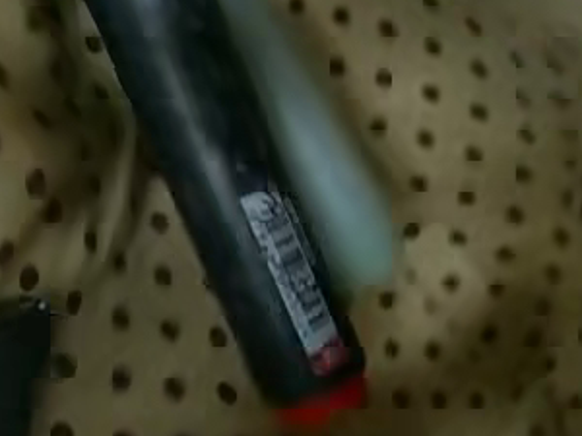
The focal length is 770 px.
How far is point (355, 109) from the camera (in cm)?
14.0
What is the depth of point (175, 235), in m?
0.130
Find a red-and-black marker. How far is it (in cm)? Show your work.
Location: (154, 6)
Edges: (138, 117), (246, 73)
Size in pixels = √((246 - 138)² + (117 - 73)²) = 117 px
Physical size ≈ 1.8 cm
Depth = focal length · physical size / size in pixels = 770 · 1.8 / 117 = 11.8 cm
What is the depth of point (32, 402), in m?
0.087
